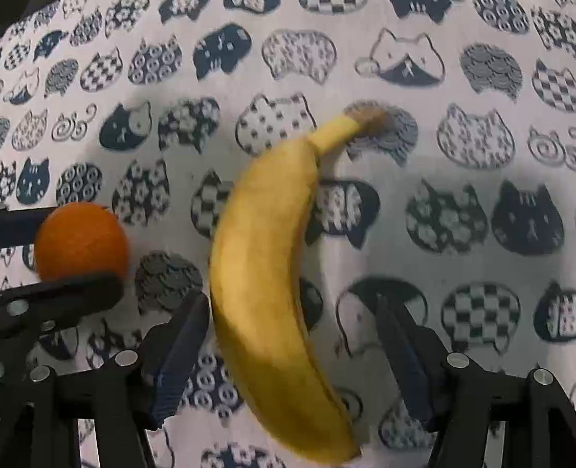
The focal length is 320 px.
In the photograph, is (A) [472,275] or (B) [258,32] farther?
(B) [258,32]

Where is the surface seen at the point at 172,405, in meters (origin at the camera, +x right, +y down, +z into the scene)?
(-0.033, 0.049, 0.076)

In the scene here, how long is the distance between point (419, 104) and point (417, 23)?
0.05 metres

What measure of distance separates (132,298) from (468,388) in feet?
0.50

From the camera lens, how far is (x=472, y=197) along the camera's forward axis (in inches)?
5.13

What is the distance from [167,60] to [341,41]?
10.8 cm

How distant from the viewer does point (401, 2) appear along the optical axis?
135 mm

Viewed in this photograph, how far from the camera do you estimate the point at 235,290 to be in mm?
112

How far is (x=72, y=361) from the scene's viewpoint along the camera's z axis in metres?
0.14

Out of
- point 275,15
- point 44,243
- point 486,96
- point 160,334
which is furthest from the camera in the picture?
point 275,15

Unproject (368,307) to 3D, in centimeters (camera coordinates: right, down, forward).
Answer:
(3.4, 3.2, 13.1)

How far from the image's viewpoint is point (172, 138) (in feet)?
0.53

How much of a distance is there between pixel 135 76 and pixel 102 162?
61 millimetres

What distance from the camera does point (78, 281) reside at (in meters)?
0.10

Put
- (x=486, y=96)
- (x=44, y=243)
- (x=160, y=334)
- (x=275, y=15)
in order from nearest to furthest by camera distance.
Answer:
(x=160, y=334), (x=44, y=243), (x=486, y=96), (x=275, y=15)

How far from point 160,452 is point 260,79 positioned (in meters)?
0.20

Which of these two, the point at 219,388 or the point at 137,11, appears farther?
the point at 137,11

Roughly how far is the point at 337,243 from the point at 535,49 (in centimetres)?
17.4

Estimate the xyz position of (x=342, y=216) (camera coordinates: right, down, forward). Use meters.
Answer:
(0.024, -0.008, 0.140)

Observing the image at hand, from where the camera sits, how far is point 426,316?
12.6 cm

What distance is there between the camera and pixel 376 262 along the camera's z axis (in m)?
0.14

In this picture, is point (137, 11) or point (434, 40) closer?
point (434, 40)

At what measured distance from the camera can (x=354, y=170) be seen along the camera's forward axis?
0.14 metres
